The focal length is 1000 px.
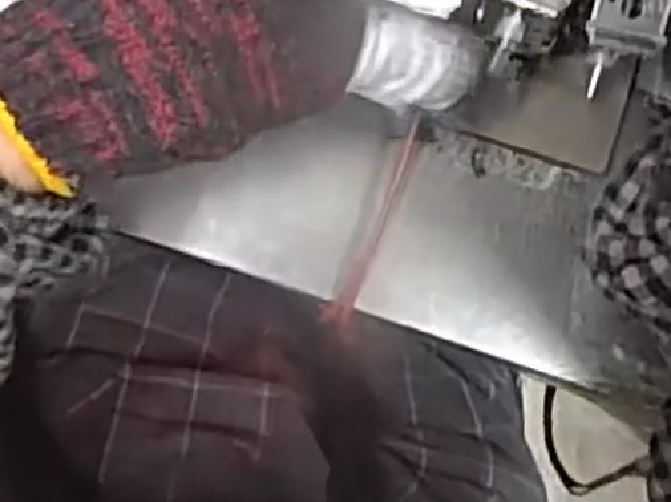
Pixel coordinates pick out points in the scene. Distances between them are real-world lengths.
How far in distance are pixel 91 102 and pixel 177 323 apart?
36.1 centimetres

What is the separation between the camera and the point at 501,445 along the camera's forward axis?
602 mm

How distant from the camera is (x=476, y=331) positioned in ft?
1.189

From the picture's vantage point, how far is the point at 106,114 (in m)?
0.245

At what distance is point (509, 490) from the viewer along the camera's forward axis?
0.568 meters

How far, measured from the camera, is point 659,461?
0.340 metres

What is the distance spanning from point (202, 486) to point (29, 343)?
0.477 ft

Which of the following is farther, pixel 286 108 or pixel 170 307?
pixel 170 307

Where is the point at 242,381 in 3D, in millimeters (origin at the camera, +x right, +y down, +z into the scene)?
(-51, 71, 548)

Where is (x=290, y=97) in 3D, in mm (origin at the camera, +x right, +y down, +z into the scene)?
(-12, -41, 262)

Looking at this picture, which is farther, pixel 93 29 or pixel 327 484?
pixel 327 484

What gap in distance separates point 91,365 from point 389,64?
0.318 metres

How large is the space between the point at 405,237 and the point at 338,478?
0.609 ft

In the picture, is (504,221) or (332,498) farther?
(332,498)

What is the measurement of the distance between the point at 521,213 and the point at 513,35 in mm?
88

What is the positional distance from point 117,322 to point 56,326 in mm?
35

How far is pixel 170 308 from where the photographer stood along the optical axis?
0.597m

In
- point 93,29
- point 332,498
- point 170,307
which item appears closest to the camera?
point 93,29

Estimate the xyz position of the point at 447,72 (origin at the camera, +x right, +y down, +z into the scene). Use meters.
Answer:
(0.032, -0.052, 0.288)

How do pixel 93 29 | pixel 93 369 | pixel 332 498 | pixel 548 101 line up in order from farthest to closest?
pixel 93 369, pixel 332 498, pixel 548 101, pixel 93 29

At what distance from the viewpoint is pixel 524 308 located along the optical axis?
0.364 metres

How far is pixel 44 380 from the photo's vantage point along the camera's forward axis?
52.1cm

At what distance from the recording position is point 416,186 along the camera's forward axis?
1.171 ft
